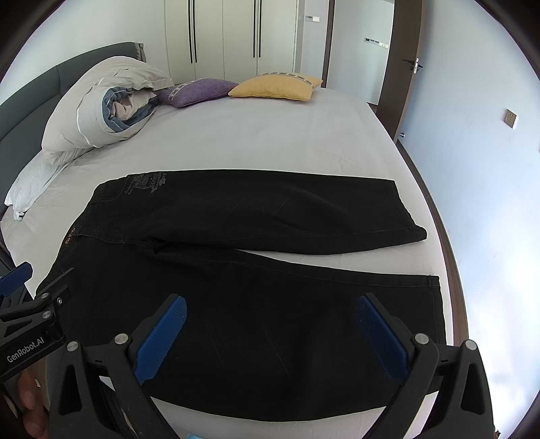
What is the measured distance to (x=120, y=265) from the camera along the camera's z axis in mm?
290

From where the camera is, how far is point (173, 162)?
1.622ft

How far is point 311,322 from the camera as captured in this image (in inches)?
9.85

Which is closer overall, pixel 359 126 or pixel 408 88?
pixel 359 126

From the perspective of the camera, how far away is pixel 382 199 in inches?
15.66

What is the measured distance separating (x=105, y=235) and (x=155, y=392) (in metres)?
0.309

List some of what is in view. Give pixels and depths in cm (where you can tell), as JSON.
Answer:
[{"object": "hem", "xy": [437, 304], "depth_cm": 25.7}, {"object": "door", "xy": [405, 57]}, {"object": "wardrobe", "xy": [230, 37]}]

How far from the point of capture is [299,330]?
0.244 metres

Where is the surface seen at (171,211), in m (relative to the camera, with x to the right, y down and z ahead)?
(-0.188, -0.041, 0.367)

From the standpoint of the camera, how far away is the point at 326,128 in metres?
0.649

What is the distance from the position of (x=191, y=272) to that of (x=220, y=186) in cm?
19.4

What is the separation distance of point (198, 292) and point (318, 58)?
3.223m

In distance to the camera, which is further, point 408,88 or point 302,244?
point 408,88

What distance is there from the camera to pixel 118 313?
0.238 metres

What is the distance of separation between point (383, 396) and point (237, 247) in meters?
0.304

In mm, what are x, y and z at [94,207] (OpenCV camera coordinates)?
(-429, -61, 376)

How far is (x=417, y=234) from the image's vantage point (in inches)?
13.48

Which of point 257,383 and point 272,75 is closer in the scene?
point 257,383
